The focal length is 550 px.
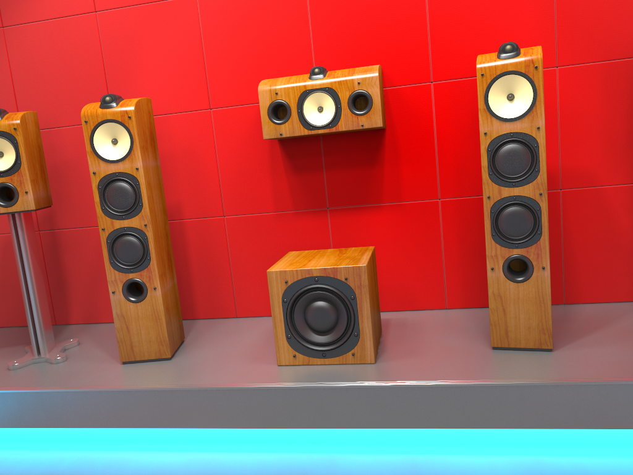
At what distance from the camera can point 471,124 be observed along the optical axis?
2326 mm

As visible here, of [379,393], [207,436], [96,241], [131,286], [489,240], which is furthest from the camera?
[96,241]

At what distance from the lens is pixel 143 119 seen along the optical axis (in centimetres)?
212

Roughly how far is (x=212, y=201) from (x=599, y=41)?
1.78 m

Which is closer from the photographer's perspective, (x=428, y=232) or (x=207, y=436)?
(x=207, y=436)

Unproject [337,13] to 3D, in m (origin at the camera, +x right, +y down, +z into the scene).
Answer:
(0.09, -0.96, 2.35)

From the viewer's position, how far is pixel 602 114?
2.23 metres

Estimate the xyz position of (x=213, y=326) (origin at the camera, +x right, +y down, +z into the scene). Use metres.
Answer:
(-0.49, 0.42, 2.58)

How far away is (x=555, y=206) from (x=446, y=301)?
617 mm

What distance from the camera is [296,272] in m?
1.94

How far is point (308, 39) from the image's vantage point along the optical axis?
2.39 metres

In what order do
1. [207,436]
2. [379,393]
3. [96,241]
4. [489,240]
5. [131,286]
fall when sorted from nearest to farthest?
1. [379,393]
2. [489,240]
3. [207,436]
4. [131,286]
5. [96,241]

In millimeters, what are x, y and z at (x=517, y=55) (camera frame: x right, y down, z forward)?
(649, -587, 1774)

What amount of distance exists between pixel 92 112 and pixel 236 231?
84 centimetres

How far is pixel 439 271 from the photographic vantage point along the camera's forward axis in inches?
96.8

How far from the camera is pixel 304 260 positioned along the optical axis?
2.08m

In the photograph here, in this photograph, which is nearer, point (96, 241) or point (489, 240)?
point (489, 240)

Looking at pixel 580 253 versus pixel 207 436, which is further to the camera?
pixel 580 253

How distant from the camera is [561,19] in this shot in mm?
2196

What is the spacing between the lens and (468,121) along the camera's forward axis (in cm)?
233

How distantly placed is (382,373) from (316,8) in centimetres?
155

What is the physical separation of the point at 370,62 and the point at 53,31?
1519mm

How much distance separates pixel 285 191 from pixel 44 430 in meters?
1.42
